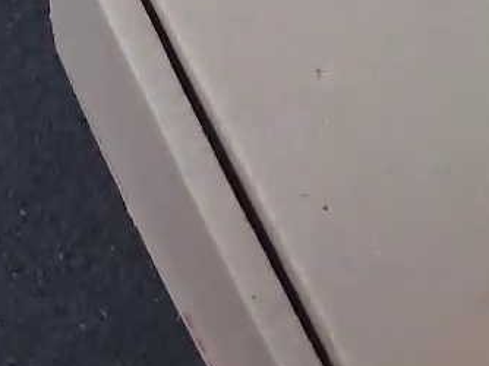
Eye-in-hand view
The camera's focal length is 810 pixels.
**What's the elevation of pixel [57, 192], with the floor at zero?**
It's 0.0 centimeters up.

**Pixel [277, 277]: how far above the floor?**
It's 9.0 centimeters up.

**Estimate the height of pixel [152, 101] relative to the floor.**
Its height is 8.9 centimeters.

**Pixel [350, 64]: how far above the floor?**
It's 9.2 centimeters up.

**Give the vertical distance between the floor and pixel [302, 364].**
Its height is 9.0 centimeters.

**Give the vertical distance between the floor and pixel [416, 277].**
Its height is 9.2 centimeters.

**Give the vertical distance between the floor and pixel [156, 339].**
Its height is 0.0 centimeters.

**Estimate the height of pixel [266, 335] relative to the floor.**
It's 8.9 centimeters up.

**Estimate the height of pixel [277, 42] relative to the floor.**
Its height is 9.2 centimeters.

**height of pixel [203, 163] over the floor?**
It's 9.0 centimeters up.

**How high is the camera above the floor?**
It's 20.0 centimeters up.

